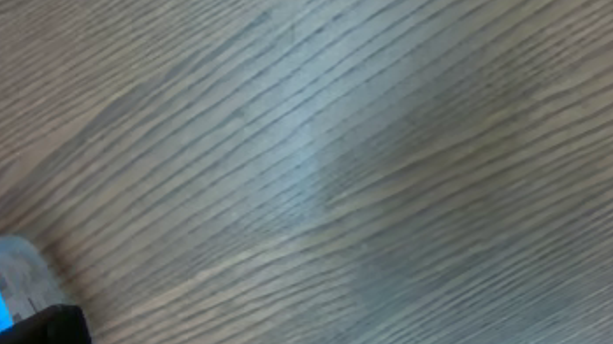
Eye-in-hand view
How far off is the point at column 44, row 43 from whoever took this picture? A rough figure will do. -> 362 millimetres.
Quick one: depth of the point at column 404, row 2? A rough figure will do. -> 331 millimetres.
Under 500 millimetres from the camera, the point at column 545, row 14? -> Yep.
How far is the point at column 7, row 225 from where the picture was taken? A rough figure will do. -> 381 millimetres.
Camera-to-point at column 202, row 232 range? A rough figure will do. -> 366 millimetres.
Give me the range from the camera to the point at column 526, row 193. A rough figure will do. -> 338 millimetres.
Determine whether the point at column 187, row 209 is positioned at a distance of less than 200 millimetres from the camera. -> Nope.
